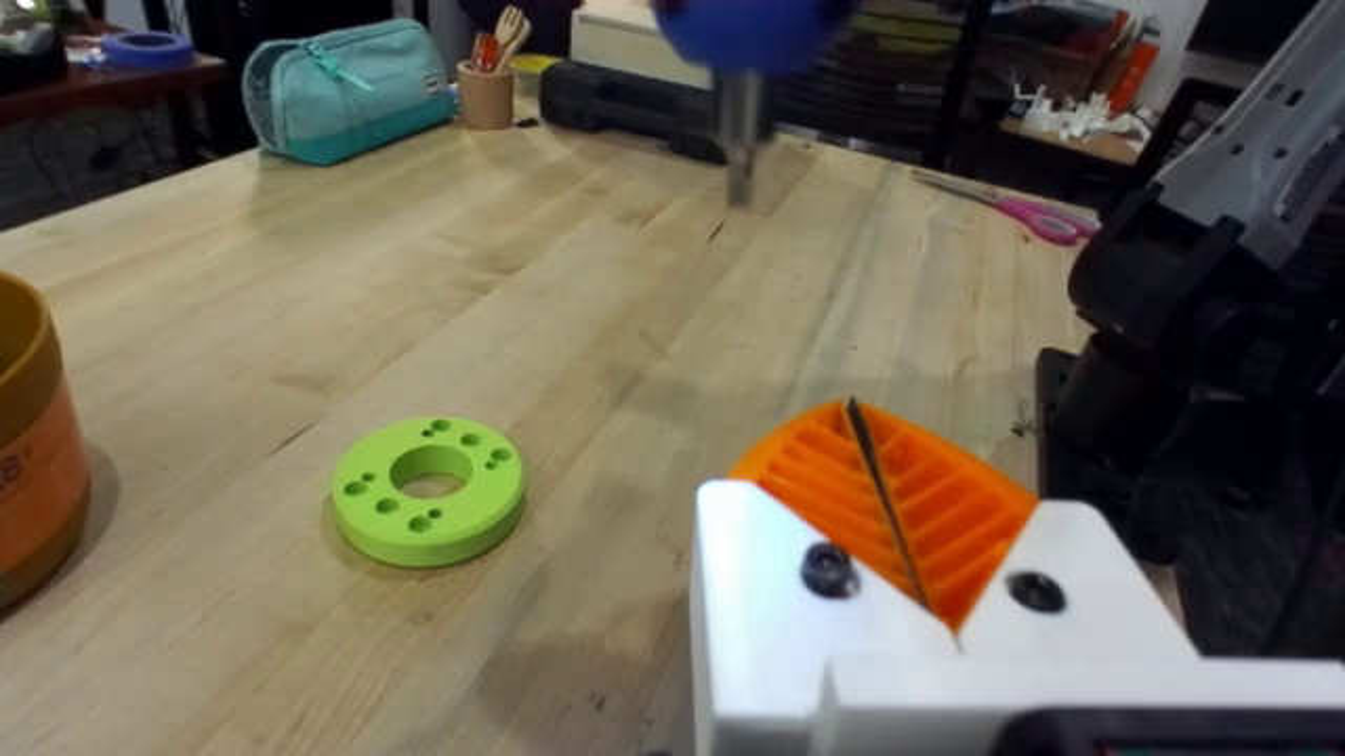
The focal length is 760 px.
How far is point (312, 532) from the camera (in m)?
0.349
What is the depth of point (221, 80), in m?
1.419
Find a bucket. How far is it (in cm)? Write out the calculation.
Location: (32, 454)
Endpoints: (46, 305), (46, 582)
Apparent size = 582 - 305 = 277 px
Physical size: about 11.2 cm
Depth = focal length * physical size / apparent size = 760 * 11.2 / 277 = 30.7 cm
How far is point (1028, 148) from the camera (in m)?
1.986
